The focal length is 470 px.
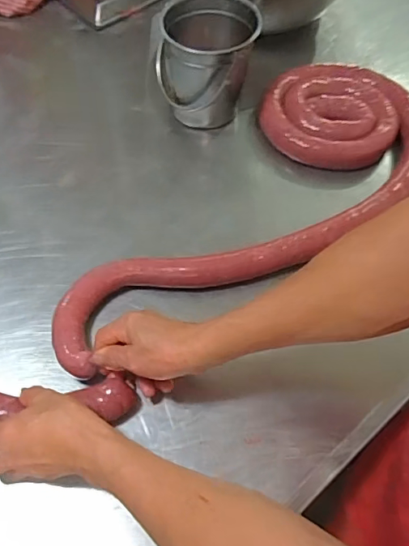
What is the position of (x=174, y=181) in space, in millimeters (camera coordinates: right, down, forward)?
(-45, -130, 694)

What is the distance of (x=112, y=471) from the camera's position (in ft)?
1.190

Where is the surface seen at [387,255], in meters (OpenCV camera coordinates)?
(0.136, -0.012, 0.371)

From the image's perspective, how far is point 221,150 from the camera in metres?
0.719

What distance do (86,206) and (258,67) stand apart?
41.8 cm

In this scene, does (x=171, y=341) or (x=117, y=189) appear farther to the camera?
(x=117, y=189)

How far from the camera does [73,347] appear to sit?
50.0 centimetres

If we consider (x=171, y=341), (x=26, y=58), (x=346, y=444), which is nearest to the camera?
(x=171, y=341)

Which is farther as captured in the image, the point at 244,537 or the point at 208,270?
the point at 208,270

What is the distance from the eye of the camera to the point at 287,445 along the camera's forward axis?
496 millimetres

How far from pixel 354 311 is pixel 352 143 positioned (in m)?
0.381

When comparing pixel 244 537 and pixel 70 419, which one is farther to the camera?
pixel 70 419

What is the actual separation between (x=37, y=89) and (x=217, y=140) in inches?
12.00

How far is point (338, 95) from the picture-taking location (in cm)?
74.5

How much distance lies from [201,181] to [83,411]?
0.398 meters

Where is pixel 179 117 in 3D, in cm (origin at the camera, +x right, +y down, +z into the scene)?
(-4.0, -23.2, 73.3)

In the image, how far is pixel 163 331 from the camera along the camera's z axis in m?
0.448

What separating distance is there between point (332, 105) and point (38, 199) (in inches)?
17.59

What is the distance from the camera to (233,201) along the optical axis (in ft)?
2.269

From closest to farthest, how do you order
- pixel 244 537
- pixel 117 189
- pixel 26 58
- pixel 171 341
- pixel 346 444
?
pixel 244 537, pixel 171 341, pixel 346 444, pixel 117 189, pixel 26 58

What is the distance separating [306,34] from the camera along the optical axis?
864 mm

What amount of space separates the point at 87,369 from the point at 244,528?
25.3 cm

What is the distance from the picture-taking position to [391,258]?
14.58 inches
